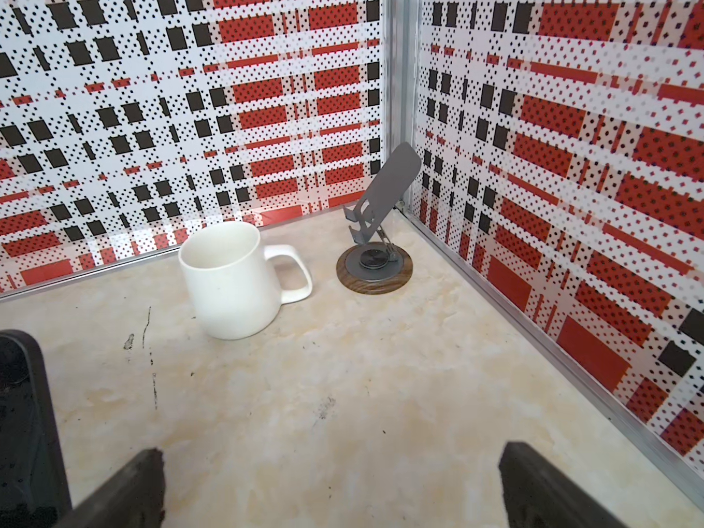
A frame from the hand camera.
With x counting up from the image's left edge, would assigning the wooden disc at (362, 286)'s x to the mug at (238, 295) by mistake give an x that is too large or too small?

Too large.

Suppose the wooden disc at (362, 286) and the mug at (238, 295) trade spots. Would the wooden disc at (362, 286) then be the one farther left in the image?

Yes.

